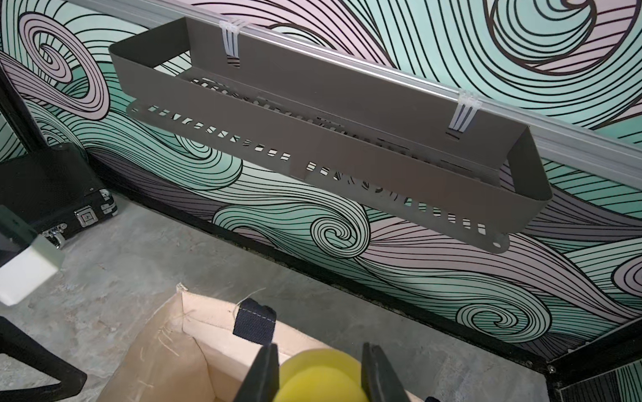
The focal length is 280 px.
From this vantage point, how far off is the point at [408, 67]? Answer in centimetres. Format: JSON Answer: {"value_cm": 33.1}
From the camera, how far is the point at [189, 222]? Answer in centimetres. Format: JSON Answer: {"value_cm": 62.2}
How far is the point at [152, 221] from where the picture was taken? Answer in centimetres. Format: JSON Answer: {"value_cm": 59.6}
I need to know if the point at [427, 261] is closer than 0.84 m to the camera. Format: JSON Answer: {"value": true}
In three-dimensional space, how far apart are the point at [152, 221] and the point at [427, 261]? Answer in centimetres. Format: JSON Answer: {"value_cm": 55.6}
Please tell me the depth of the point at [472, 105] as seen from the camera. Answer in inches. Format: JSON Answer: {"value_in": 11.7}
